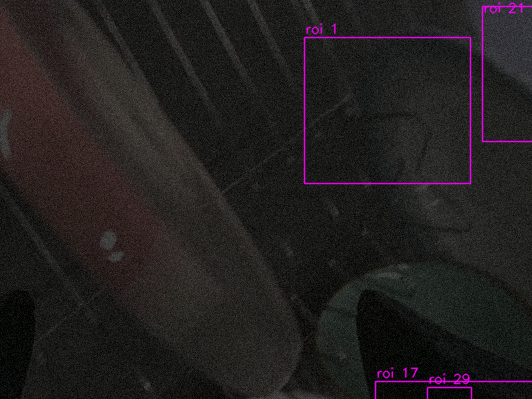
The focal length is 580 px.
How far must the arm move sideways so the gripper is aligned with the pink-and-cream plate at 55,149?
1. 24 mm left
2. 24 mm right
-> 1.
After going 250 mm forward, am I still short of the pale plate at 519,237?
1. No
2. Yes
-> 1.
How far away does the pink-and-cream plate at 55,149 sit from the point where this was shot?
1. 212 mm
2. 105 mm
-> 2.
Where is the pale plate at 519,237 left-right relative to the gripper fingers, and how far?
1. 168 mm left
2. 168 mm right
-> 2.
